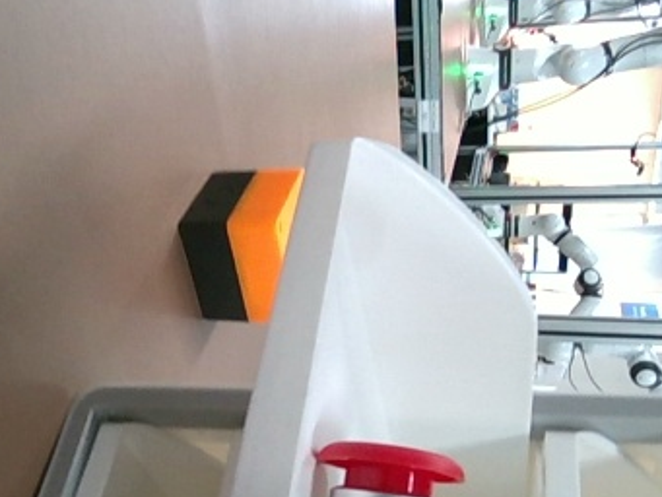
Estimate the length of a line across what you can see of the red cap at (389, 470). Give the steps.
Actual span ≈ 1.1 cm
Edge pixels: (386, 491), (393, 445)
Span in the image = √((393 - 386)² + (491 - 445)²) = 47 px
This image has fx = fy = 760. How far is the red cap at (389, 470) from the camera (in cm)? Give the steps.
Depth = focal length × actual span / span in the image = 760 × 1.1 / 47 = 17.8 cm
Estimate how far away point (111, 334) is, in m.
0.39
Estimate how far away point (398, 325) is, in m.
0.25
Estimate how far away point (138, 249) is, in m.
0.41
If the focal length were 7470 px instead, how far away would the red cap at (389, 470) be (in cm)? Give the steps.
Depth = focal length × actual span / span in the image = 7470 × 1.1 / 47 = 174.8 cm
